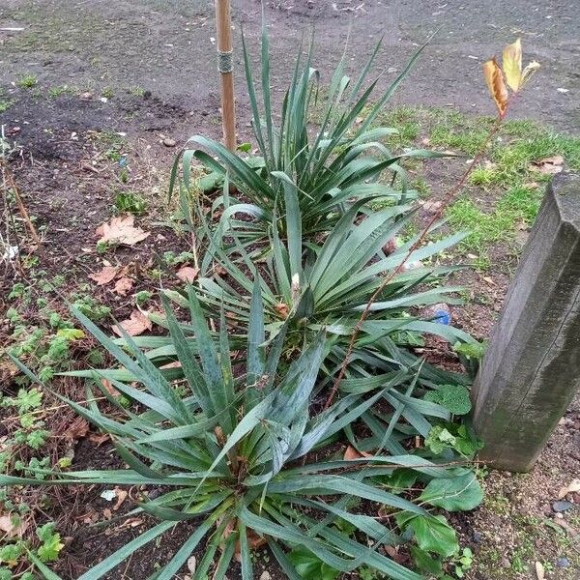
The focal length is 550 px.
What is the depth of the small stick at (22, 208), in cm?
226.1
